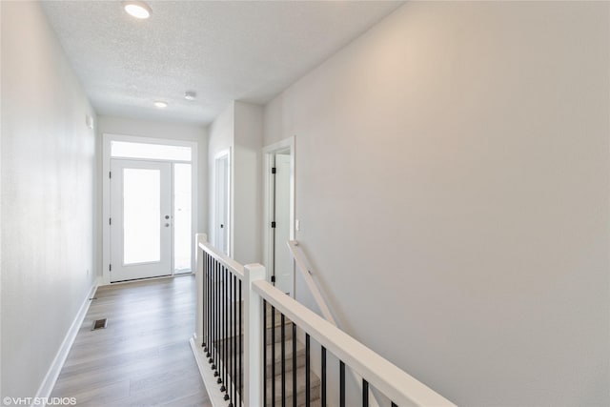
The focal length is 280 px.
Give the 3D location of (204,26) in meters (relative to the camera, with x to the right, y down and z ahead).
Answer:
(-0.74, -1.31, 2.07)

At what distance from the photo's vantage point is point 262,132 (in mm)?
3891

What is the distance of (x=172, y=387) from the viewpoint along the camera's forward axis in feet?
6.95

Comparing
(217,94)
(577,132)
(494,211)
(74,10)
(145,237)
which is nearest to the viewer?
(577,132)

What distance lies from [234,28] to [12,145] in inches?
61.3

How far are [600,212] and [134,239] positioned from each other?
5.44 m

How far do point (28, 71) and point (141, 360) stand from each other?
228 centimetres

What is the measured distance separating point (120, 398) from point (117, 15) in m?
2.70

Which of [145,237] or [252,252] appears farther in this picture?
[145,237]

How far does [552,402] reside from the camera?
1175 millimetres

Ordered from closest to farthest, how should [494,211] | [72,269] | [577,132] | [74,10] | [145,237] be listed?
[577,132]
[494,211]
[74,10]
[72,269]
[145,237]

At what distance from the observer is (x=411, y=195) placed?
1.82 m

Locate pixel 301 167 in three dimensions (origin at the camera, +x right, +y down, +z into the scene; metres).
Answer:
(-0.04, -0.39, 3.05)

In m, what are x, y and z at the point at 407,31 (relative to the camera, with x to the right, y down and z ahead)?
(0.67, -1.12, 1.84)

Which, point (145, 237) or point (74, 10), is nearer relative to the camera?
point (74, 10)

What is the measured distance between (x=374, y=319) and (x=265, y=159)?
2.50 metres

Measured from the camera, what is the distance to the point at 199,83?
10.3 ft

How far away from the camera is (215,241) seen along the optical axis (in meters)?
4.75

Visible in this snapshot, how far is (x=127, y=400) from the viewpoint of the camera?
197cm

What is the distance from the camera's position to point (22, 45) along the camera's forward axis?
5.13 ft

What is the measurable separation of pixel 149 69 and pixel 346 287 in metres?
2.81

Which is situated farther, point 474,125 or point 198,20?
point 198,20

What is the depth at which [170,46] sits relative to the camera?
2346mm
